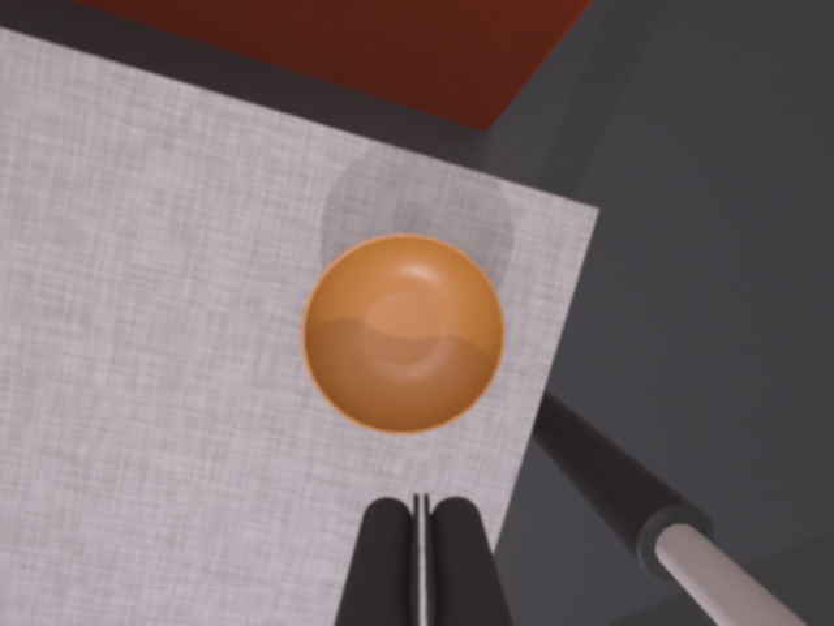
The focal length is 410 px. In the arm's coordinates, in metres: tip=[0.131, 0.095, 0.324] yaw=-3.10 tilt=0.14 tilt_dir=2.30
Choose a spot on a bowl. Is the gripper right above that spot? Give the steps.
Bowl: pixel (403, 334)
Spot straight below the gripper: (393, 329)
Error right in the picture ≈ 0.010 m
Error up in the picture ≈ -0.004 m
Picture right, in the arm's axes = (cos(yaw), sin(yaw)) = (cos(-3.10), sin(-3.10)) = (-0.999, -0.042)
Picture up, in the arm's axes = (-sin(yaw), cos(yaw)) = (0.042, -0.999)
Move = error right * picture right + error up * picture up = 0.010 * (-0.999, -0.042) + (-0.004) * (0.042, -0.999) = (-0.010, 0.004) m
New position = tip + move = (0.131, 0.095) + (-0.010, 0.004) = (0.121, 0.099) m
Distance to move = sqrt((-0.010)^2 + 0.004^2) = 0.011 m
Lined up (within 0.02 m)? 0.011 < 0.02, so yes
